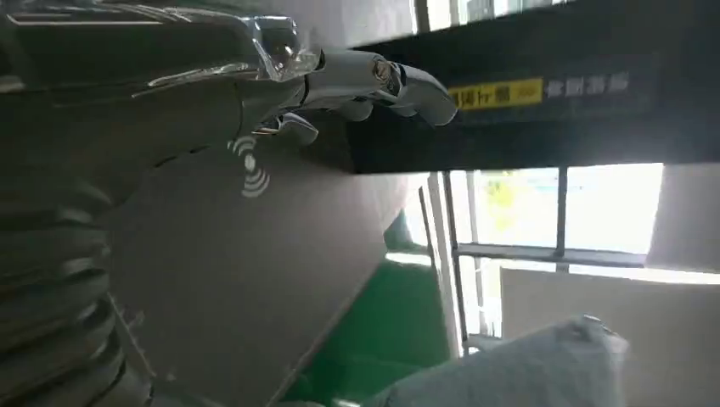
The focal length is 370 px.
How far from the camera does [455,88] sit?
0.36m

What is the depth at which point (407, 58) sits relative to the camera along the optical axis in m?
0.37

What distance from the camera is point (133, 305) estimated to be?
0.22 m

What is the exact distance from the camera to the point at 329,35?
400mm
